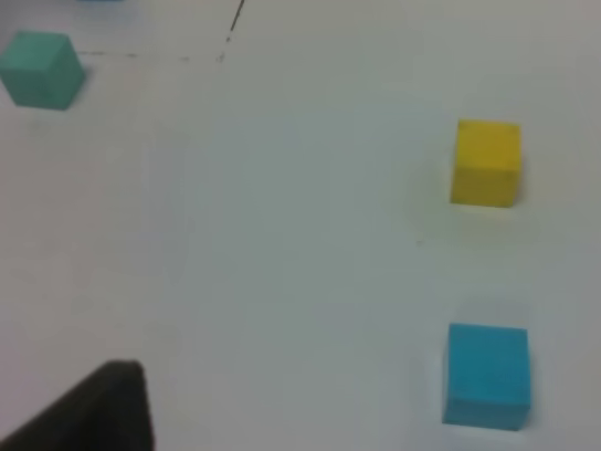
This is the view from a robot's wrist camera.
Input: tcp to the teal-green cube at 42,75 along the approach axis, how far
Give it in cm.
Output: 37 centimeters.
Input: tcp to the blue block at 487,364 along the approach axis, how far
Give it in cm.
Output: 18 centimeters.
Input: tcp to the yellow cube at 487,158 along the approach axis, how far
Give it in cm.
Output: 29 centimeters.
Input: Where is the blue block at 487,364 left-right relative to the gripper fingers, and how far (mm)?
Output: Right: 63 millimeters.
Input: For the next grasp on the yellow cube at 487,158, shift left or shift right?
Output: Right.
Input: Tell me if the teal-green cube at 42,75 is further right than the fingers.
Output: No.
